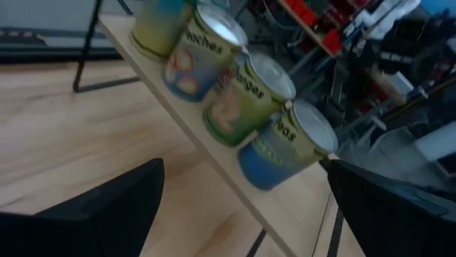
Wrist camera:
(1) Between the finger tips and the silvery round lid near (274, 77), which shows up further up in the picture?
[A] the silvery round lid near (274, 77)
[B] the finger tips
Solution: A
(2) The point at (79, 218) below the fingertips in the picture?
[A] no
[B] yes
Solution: B
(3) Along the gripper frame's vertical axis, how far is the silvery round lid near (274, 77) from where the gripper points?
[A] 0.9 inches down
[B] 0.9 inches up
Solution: B
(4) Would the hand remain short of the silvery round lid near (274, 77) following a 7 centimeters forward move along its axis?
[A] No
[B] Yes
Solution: B
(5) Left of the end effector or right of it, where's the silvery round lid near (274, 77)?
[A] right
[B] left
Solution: A
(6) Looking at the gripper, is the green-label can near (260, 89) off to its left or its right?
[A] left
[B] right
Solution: B
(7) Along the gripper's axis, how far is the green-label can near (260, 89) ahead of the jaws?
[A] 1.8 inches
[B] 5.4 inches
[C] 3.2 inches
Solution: B
